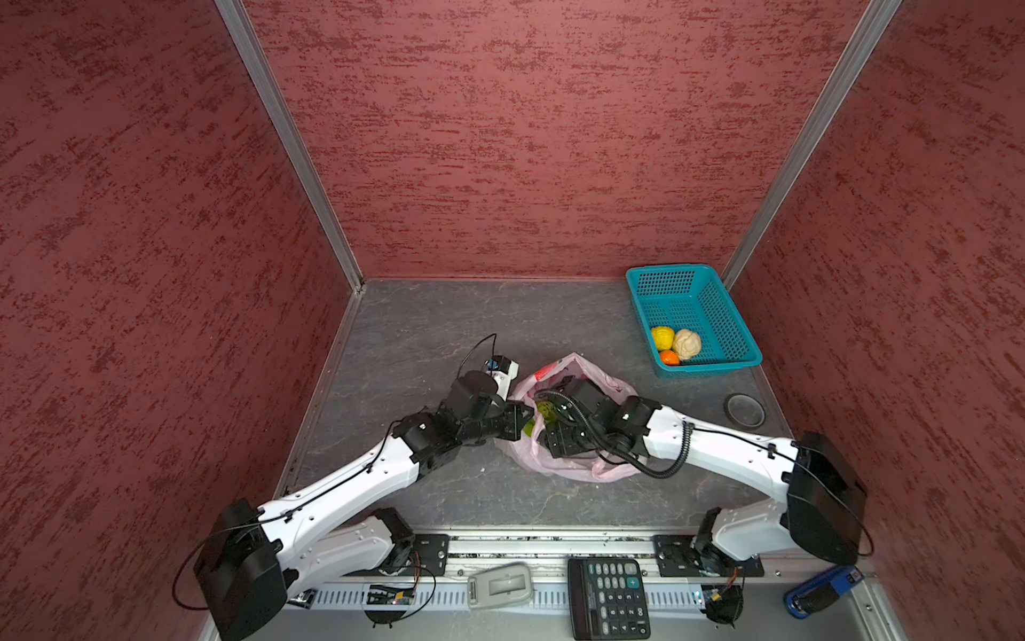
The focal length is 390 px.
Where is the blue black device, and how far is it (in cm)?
(825, 586), 69.4 cm
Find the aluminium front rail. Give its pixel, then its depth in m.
(547, 554), 0.768 m
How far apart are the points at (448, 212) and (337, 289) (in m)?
0.424
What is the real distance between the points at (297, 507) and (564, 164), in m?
0.867
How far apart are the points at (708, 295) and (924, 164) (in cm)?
53.3
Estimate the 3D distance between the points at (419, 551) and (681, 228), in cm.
103.8
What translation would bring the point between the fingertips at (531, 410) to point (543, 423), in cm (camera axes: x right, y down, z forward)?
2.3, 1.5, -3.8
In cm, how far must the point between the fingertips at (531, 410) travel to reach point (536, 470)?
11.3
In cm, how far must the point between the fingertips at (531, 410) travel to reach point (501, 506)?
22.6
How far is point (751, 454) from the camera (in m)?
0.473
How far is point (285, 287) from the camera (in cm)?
91.0
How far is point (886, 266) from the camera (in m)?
0.728
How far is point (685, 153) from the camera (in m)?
0.946
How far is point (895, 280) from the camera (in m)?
0.710
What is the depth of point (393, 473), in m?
0.506
